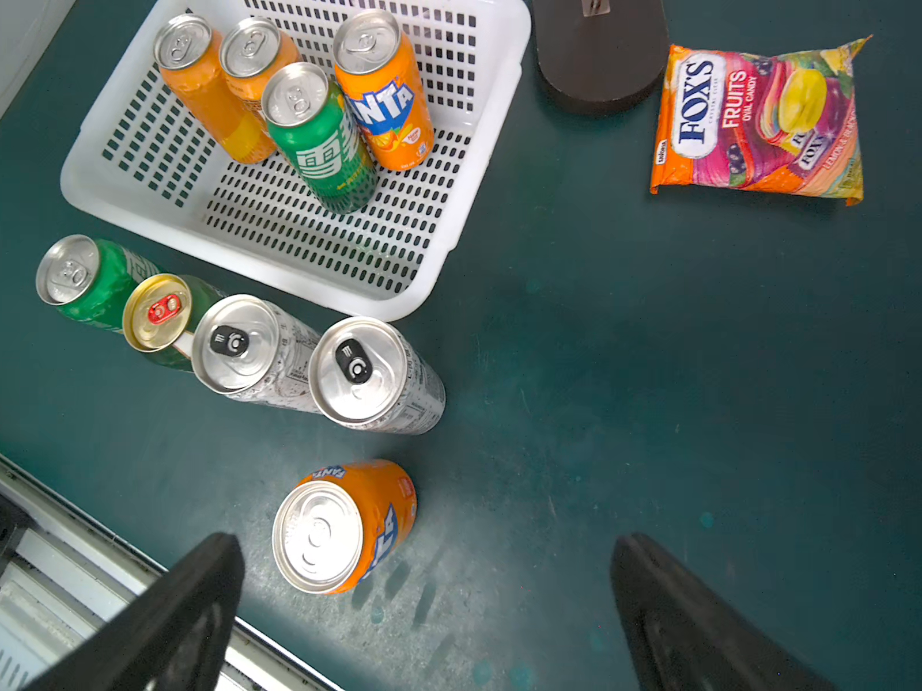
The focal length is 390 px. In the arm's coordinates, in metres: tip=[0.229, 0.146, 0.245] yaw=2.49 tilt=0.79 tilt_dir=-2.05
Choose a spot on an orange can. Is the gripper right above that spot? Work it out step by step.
Orange can: pixel (333, 531)
Where the gripper would land: (466, 499)
Error right in the image ≈ -0.069 m
Error up in the image ≈ -0.011 m
Image right, in the arm's axes = (cos(yaw), sin(yaw)) = (cos(2.49), sin(2.49)) = (-0.795, 0.606)
Image up, in the arm's axes = (-sin(yaw), cos(yaw)) = (-0.606, -0.795)
Move = error right × image right + error up × image up = -0.069 × (-0.795, 0.606) + (-0.011) × (-0.606, -0.795) = (0.062, -0.033) m
New position = tip + move = (0.229, 0.146) + (0.062, -0.033) = (0.291, 0.113) m
Length of the move = √(0.062² + (-0.033)²) = 0.070 m
Lined up (within 0.02 m)? 0.070 ≥ 0.02, so no
